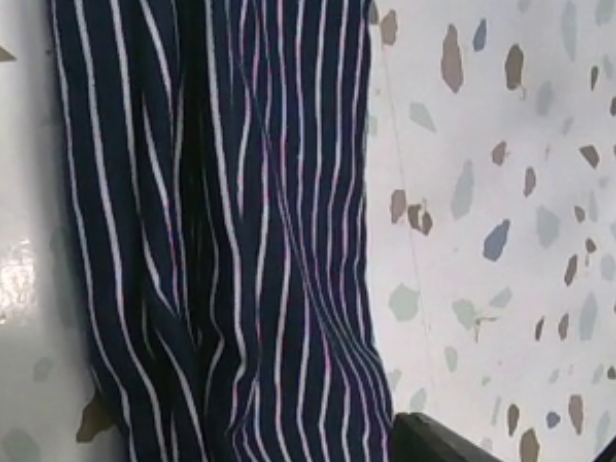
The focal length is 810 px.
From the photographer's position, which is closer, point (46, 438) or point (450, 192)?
point (46, 438)

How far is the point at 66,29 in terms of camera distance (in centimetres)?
15.0

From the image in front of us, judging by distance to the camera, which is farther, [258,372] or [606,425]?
[606,425]

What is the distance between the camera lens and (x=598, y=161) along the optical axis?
354 millimetres

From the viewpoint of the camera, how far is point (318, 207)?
20.3 cm

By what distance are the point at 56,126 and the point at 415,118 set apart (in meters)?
0.12

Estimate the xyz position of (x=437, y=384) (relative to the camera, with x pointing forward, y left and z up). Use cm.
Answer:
(27.2, -4.3, -5.1)

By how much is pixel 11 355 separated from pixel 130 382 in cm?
2.5

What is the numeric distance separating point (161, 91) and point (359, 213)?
0.267 ft

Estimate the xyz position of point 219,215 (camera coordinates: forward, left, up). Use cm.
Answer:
(16.0, 1.8, 0.3)

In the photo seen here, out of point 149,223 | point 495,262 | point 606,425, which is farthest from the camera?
point 606,425

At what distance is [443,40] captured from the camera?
0.866 feet

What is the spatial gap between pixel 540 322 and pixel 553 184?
5.3cm

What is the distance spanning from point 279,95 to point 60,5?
0.189ft

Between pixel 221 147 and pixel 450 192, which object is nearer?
pixel 221 147

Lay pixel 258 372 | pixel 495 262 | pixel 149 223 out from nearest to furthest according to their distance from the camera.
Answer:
pixel 149 223
pixel 258 372
pixel 495 262

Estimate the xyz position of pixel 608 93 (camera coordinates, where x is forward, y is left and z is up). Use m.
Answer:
(0.356, -0.124, 0.056)

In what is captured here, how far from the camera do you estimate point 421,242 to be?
0.26 meters

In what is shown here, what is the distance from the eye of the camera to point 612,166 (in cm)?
36.4

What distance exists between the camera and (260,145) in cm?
17.4

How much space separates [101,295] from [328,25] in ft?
0.29

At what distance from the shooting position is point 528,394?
1.045ft

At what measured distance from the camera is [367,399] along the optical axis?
0.665 feet
